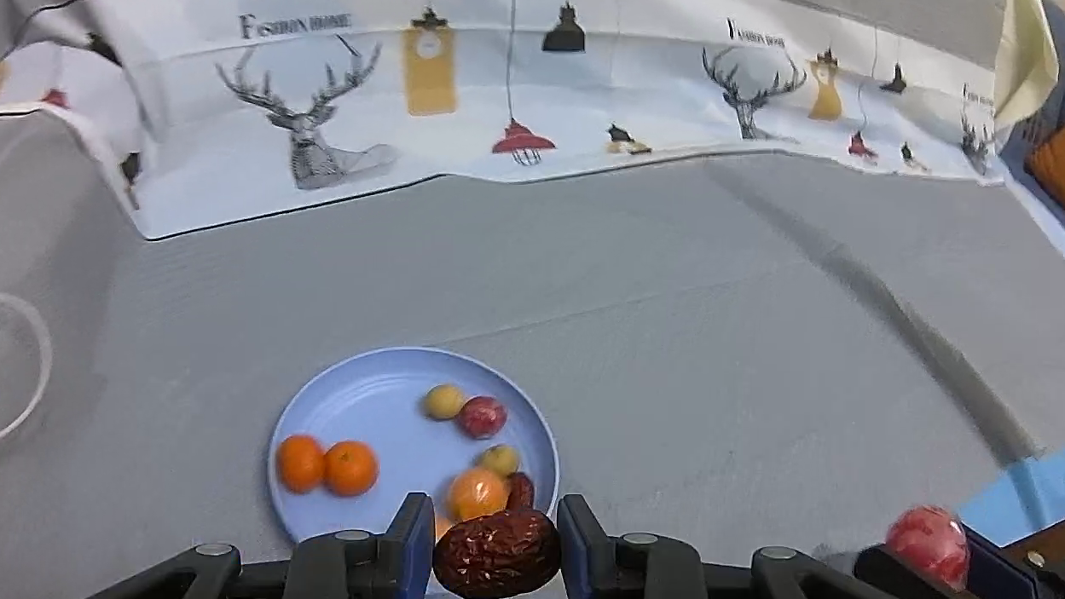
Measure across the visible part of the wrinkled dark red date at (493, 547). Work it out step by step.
Physical span ~ 1.9 cm
Endpoints: (485, 516), (508, 597)
Span in pixels = sqrt((508 - 485)**2 + (597 - 516)**2) = 84 px
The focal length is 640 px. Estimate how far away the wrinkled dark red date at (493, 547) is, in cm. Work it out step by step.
Depth = focal length * physical span / span in pixels = 640 * 1.9 / 84 = 14.5 cm
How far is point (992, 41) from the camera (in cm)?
83.9
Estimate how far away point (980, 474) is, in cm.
49.4
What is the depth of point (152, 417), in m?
0.42
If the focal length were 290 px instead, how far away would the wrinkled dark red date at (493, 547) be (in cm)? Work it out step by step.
Depth = focal length * physical span / span in pixels = 290 * 1.9 / 84 = 6.6 cm
